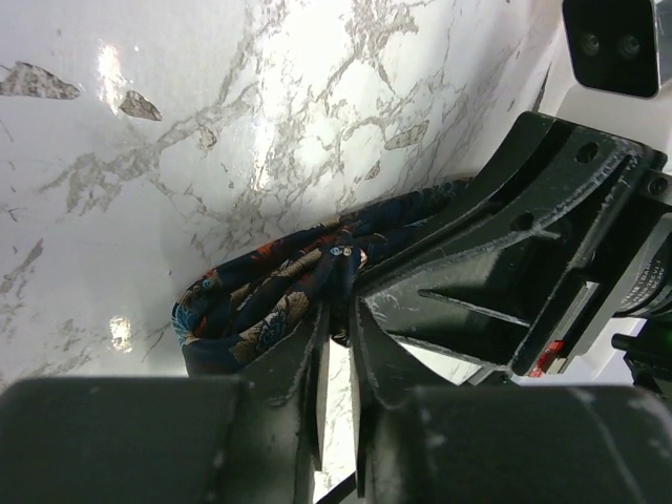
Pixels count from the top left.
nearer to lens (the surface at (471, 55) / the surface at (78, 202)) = surface at (78, 202)
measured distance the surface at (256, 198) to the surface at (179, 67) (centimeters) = 4.5
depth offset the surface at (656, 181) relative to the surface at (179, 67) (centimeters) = 4.9
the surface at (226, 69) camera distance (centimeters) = 10.2
